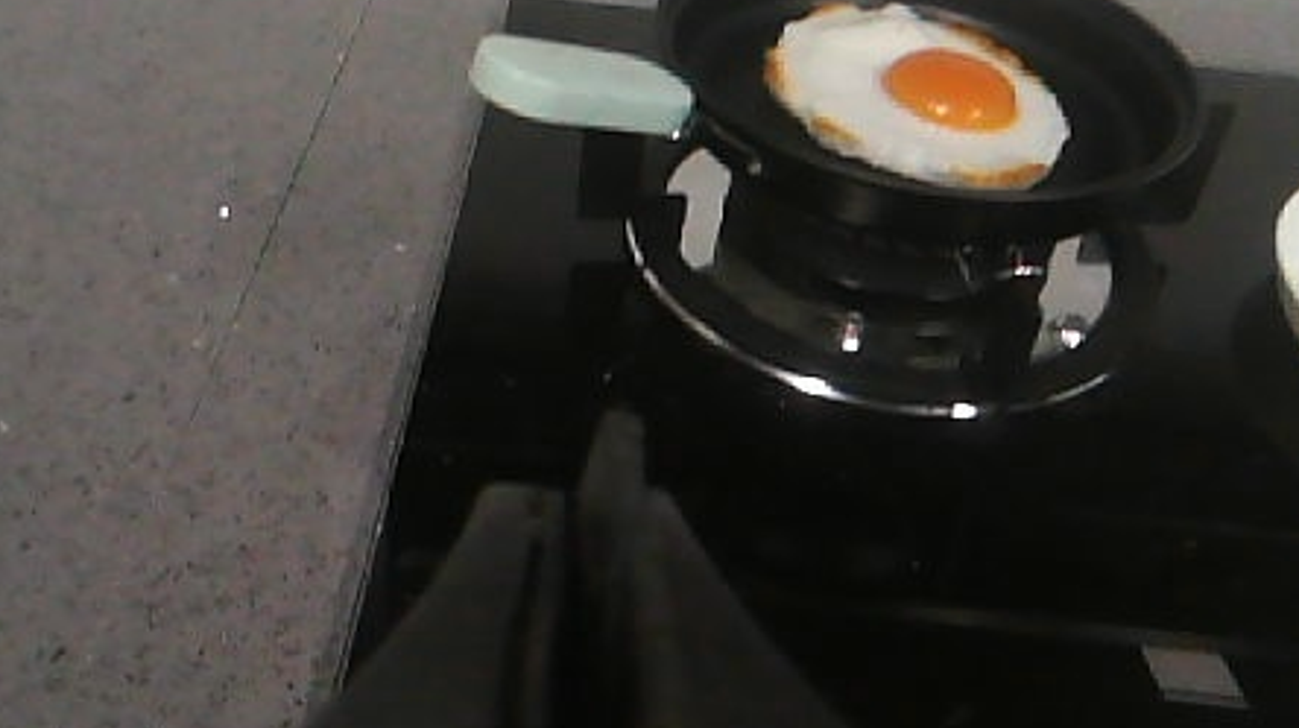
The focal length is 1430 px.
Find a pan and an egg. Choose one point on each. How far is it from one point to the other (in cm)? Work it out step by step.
Pan: pixel (1119, 77), depth ≈ 45.7 cm
Egg: pixel (902, 92), depth ≈ 43.9 cm
Offset in the image plane ≈ 7.3 cm
Depth offset = 45.7 − 43.9 = 1.8 cm
Straight-line distance = √(offset in the image plane² + depth offset²) = √(7.3² + 1.8²) = 7.5 cm
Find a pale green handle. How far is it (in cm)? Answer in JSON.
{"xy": [577, 86], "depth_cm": 35.5}
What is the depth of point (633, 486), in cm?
12.2
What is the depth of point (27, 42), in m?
0.570
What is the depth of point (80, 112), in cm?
53.2
